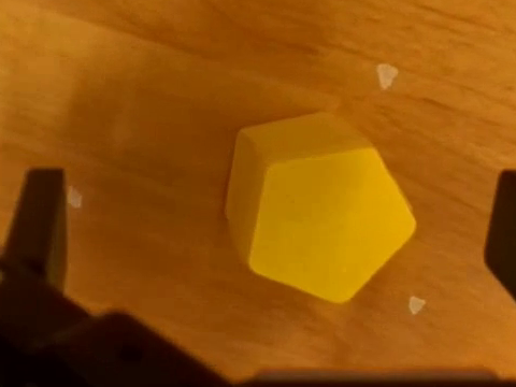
[request] What's the minimum gripper opening that fits around the yellow block?
A: 0.10 m
B: 0.03 m
C: 0.05 m
D: 0.20 m
[reply] C
